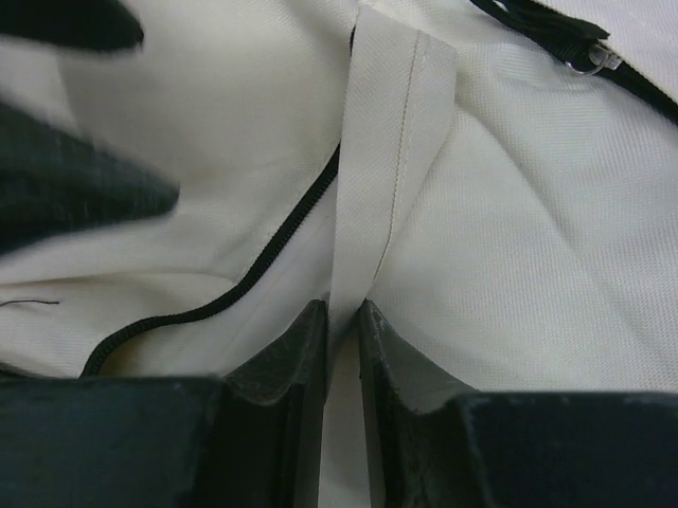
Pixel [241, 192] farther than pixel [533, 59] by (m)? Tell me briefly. About 0.024 meters.
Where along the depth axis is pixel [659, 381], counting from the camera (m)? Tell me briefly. 0.126 meters, roughly.
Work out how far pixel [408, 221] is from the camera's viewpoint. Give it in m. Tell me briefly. I'd estimate 0.137 meters.
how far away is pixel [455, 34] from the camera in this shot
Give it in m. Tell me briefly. It's 0.132 meters away.
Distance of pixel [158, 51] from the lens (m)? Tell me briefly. Approximately 0.153 meters.
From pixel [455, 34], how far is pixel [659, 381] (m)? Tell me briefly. About 0.125 meters apart.
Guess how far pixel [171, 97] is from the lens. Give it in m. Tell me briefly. Close to 0.154 meters.
